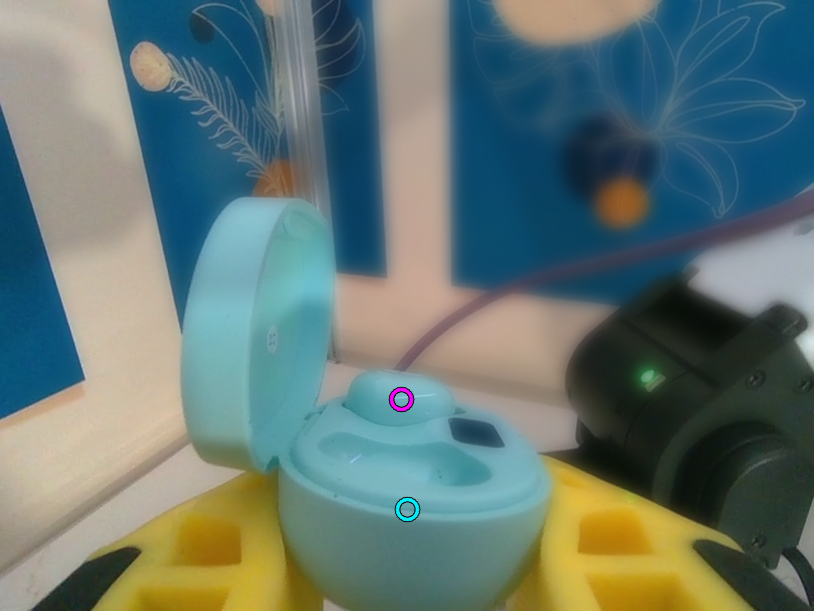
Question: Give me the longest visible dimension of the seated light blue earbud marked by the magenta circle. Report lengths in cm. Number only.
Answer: 1.9

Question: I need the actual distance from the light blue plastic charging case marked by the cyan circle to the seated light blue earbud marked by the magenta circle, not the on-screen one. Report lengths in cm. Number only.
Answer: 2.5

